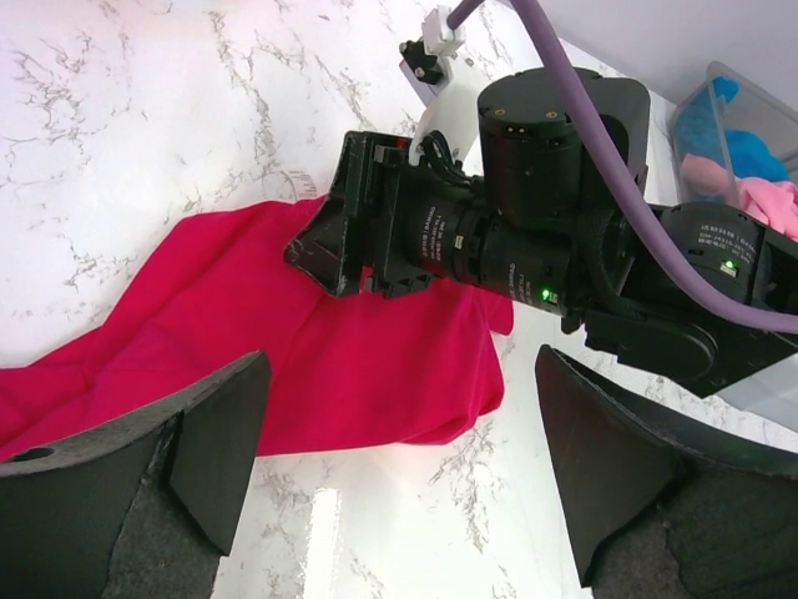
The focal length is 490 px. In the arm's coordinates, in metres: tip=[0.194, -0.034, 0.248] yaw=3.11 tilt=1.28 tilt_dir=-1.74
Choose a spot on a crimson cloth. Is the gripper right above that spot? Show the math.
Crimson cloth: at (372, 371)
Going straight down, the gripper lands at: (257, 437)
Error right in the picture ≈ 0.073 m
Error up in the picture ≈ 0.049 m
Picture right, in the arm's axes = (cos(yaw), sin(yaw)) = (cos(3.11), sin(3.11)) = (-1.000, 0.032)
Picture up, in the arm's axes = (-sin(yaw), cos(yaw)) = (-0.032, -1.000)
Move = error right · picture right + error up · picture up = 0.073 · (-1.000, 0.032) + 0.049 · (-0.032, -1.000) = (-0.075, -0.047) m
Target = tip + move = (0.194, -0.034) + (-0.075, -0.047) = (0.119, -0.081) m
Distance to move = √((-0.075)² + (-0.047)²) = 0.089 m
Lined up (within 0.02 m)? 0.089 ≥ 0.02, so no
